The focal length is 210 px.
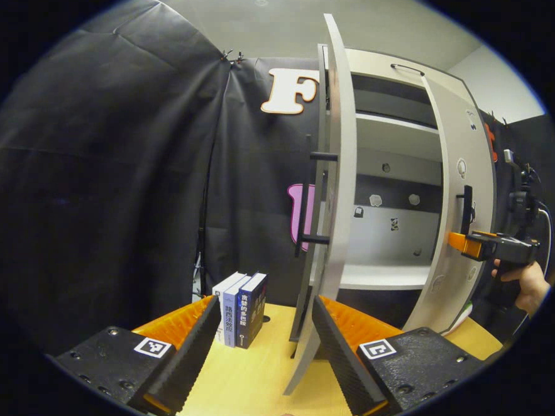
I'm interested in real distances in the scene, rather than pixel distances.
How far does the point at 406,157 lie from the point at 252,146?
61.1 cm

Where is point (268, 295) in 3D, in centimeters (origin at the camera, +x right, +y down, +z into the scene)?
(-3.5, 42.6, 79.2)

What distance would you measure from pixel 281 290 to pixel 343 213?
29.06 inches

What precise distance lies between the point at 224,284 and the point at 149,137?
51.7 cm

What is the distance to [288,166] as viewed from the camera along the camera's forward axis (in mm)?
763

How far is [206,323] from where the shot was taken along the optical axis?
10.0 cm

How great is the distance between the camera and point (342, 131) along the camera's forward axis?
158 mm

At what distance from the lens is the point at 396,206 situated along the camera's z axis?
0.63 metres

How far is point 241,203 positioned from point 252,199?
48mm

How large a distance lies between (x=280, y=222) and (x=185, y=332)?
2.284ft

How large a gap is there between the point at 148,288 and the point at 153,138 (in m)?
0.55

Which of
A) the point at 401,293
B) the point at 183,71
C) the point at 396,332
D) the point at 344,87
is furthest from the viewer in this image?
the point at 401,293

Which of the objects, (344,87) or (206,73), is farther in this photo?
(206,73)

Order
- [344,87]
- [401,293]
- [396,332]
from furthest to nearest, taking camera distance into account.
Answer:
[401,293] > [344,87] > [396,332]

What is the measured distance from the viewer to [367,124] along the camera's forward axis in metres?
0.44

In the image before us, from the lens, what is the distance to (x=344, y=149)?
0.16 meters

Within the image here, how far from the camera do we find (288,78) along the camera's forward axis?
0.74 metres

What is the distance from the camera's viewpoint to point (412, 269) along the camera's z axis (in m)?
0.50

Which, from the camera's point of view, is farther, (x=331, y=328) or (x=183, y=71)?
(x=183, y=71)

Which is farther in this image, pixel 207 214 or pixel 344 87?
pixel 207 214

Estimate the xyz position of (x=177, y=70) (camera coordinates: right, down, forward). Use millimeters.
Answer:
(-335, -541, 468)

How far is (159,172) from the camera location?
1.722ft

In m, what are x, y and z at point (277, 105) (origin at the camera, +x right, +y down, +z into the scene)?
(0.004, -0.490, 0.749)
